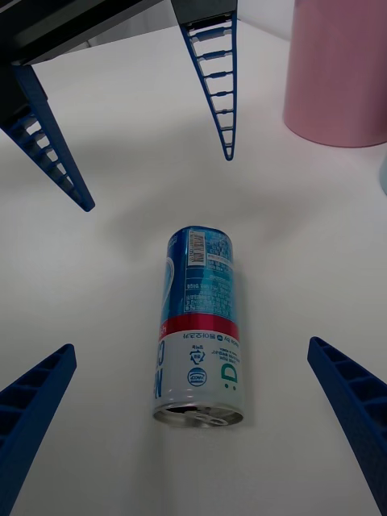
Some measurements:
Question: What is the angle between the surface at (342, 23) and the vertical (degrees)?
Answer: 4 degrees

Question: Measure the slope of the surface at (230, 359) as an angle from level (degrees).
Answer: 45 degrees

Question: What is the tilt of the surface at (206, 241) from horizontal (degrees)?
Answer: 18 degrees

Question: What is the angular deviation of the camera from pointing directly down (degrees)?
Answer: 40 degrees

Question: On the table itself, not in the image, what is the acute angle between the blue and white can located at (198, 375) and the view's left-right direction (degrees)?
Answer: 88 degrees

